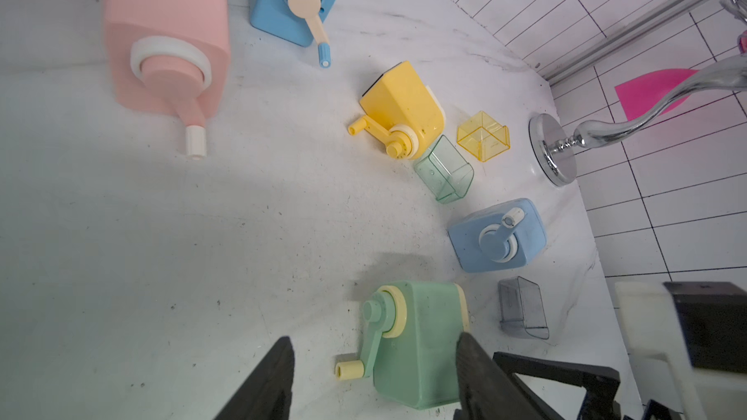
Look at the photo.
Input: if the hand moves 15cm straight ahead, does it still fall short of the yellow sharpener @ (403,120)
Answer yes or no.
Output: yes
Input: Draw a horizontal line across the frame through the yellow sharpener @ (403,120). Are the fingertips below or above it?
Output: below
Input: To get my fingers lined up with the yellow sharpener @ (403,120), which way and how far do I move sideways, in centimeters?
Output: right: 4
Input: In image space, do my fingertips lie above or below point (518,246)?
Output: below
